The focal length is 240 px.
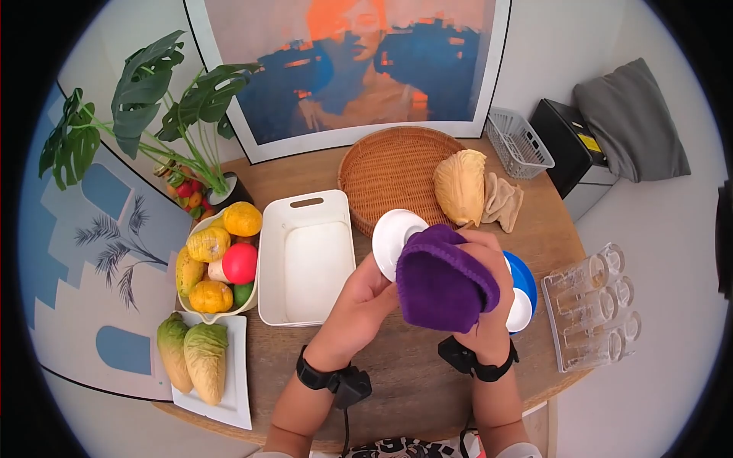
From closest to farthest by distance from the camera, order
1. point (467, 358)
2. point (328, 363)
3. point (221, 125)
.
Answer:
point (328, 363) → point (467, 358) → point (221, 125)

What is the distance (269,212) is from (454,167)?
1.243 feet

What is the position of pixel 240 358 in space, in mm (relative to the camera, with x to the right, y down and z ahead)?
(-264, 231, 361)

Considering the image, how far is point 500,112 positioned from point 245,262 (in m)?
0.791

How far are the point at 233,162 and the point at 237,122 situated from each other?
163mm

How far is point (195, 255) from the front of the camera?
1.079 ft

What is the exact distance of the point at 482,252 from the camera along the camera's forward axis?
0.177 meters

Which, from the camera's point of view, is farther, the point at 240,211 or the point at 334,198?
the point at 334,198

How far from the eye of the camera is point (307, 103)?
0.482 m

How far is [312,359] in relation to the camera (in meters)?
0.233

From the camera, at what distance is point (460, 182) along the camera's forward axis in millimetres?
435

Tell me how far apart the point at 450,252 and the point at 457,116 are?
0.550 m

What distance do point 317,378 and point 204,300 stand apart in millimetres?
262

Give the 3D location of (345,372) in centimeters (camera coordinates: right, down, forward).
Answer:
(-3.6, 15.8, 24.6)

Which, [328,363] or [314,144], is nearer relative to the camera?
[328,363]

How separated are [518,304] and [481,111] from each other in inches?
19.93

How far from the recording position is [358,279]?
23.2cm

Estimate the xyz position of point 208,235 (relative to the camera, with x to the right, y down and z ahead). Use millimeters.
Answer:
(-297, -7, 342)

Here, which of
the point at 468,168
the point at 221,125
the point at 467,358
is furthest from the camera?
the point at 221,125

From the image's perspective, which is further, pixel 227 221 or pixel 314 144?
pixel 314 144

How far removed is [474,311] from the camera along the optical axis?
16.0 centimetres

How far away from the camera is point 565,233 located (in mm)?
471

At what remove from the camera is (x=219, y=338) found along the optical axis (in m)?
0.341
